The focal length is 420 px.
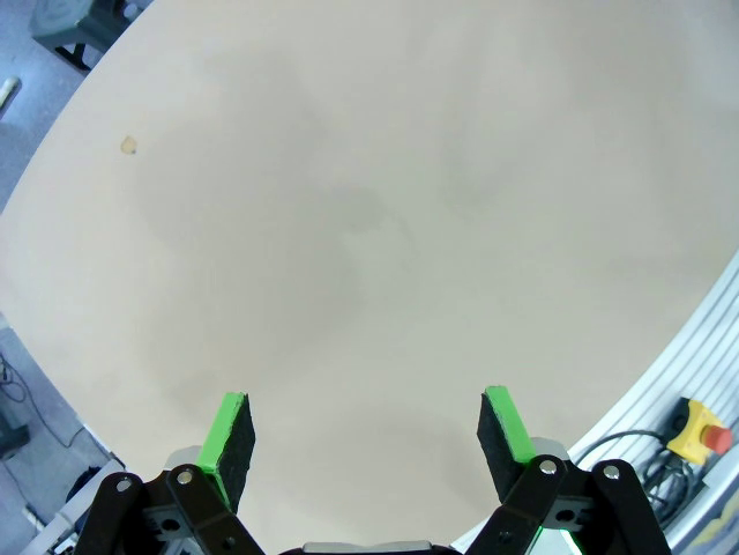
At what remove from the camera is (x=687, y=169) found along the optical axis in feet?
1.037

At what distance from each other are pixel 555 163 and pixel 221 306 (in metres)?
0.308

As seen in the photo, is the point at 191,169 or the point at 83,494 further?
the point at 83,494

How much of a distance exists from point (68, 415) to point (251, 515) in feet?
4.814

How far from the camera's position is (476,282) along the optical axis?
0.334m

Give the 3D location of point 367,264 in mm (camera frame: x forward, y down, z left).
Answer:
(333, -16, 0)

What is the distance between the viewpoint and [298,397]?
35.0 centimetres

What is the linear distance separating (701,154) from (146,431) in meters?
0.625

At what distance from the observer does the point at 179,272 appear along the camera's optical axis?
13.24 inches

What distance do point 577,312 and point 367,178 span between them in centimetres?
21.4

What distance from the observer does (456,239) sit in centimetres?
33.0

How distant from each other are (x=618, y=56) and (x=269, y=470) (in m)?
0.512

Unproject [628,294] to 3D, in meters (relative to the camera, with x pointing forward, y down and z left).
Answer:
(0.334, 0.009, -0.239)

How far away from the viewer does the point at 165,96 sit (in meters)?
0.315

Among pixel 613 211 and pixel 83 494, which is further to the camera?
pixel 83 494

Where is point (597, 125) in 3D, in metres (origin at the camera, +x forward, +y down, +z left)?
(0.313, -0.140, -0.202)

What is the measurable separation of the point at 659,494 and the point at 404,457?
513mm

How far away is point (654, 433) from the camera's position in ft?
1.625

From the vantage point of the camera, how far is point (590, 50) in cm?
30.3

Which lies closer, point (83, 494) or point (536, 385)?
point (536, 385)

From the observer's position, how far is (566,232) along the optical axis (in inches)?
12.89
